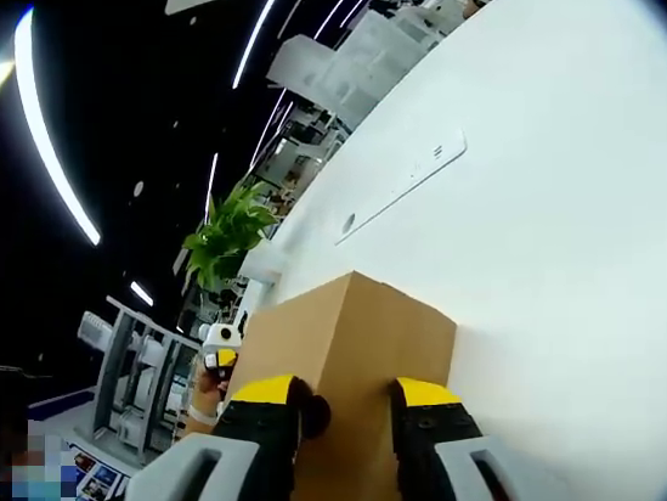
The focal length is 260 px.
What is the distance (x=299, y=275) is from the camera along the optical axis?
1.646 feet

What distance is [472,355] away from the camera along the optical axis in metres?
0.113

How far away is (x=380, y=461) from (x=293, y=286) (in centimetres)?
42.3

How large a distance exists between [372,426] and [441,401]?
0.118ft

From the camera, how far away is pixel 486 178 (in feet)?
0.524

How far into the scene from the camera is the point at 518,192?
128 millimetres

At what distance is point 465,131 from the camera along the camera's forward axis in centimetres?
20.6

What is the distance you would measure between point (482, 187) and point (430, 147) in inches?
4.67

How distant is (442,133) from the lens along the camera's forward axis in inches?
9.66

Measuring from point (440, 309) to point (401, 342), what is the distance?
49 millimetres

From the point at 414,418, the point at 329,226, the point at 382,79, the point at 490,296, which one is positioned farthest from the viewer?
the point at 382,79

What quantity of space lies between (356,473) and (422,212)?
0.206 m

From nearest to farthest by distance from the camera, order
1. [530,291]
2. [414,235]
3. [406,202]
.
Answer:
[530,291], [414,235], [406,202]

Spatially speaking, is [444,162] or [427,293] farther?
[444,162]

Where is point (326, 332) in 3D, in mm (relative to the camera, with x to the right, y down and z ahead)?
(-3, 37, 111)

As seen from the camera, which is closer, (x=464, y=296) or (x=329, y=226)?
(x=464, y=296)

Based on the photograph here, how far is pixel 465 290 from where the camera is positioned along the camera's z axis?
0.457ft

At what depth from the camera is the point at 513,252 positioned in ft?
0.385

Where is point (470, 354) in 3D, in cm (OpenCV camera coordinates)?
(7.3, 5.5, 11.4)

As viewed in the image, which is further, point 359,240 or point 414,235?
point 359,240

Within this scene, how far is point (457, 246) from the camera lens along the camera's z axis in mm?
162

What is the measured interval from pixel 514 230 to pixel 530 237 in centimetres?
1.3

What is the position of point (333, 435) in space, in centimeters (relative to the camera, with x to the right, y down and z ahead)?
(0.0, 7.7, 8.7)
